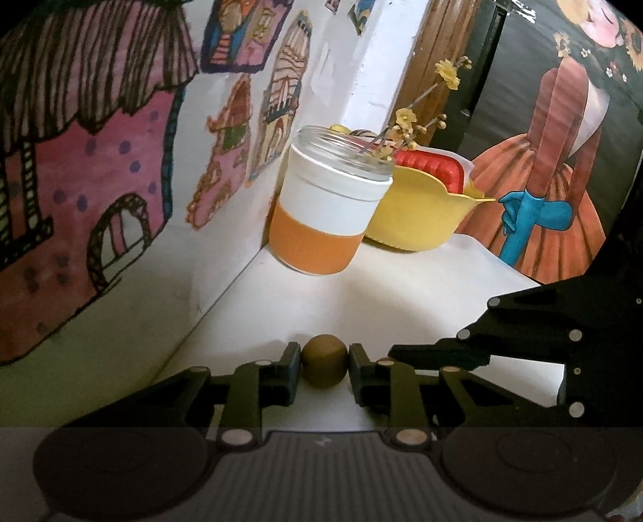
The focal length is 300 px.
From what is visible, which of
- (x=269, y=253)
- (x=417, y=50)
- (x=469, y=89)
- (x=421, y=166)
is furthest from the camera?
(x=469, y=89)

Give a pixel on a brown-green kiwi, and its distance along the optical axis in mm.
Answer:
(325, 359), 150 mm

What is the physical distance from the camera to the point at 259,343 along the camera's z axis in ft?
0.56

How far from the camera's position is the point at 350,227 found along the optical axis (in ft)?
0.73

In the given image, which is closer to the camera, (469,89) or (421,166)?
(421,166)

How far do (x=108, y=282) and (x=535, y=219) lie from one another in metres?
0.87

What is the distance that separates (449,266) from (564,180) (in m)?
0.58

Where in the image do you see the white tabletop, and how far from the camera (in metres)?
(385, 296), 0.256 metres

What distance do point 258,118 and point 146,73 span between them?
7.8 cm

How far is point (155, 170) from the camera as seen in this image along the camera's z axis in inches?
2.69

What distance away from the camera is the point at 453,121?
568 millimetres

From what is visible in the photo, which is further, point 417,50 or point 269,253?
point 417,50

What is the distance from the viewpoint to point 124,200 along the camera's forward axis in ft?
0.20

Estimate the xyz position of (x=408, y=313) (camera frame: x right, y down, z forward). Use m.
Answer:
(0.072, 0.030, 0.247)

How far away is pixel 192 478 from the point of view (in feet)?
0.14

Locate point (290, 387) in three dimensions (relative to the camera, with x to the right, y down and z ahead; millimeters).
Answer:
(-13, 42, 110)

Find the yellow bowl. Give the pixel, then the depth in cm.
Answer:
[417, 224], 29.1 cm

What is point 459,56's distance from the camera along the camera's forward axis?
33.5 centimetres

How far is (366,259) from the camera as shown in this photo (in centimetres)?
30.1

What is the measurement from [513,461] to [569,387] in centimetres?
8.0
